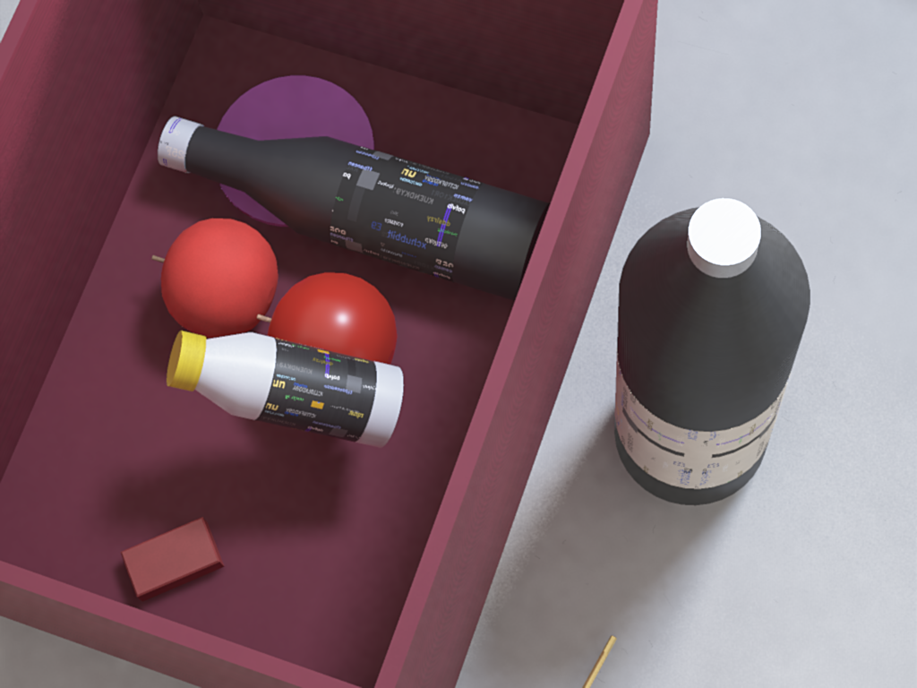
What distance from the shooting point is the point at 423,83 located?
117.9 cm

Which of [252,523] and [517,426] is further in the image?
[252,523]

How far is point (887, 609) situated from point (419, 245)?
1.086ft

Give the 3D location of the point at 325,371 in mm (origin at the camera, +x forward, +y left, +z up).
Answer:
(1014, 71, -14)

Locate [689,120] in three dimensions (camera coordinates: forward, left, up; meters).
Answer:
(1.162, -0.141, 0.136)

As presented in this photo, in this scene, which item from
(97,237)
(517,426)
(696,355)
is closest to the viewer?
(696,355)

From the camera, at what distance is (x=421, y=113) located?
3.848ft

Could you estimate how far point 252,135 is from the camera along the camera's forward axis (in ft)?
3.84

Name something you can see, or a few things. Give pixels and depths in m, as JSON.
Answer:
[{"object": "bottle", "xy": [372, 202], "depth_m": 1.089}]

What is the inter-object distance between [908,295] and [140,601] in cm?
47.9

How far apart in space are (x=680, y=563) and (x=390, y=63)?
353mm

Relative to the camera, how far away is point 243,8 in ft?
3.85

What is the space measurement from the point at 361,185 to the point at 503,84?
0.12 meters

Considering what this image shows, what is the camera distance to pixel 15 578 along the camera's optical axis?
2.869 ft

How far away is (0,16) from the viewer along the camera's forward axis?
3.996ft

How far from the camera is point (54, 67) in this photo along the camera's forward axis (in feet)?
3.32

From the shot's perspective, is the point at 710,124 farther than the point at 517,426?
Yes

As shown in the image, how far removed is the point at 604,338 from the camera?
1122 mm
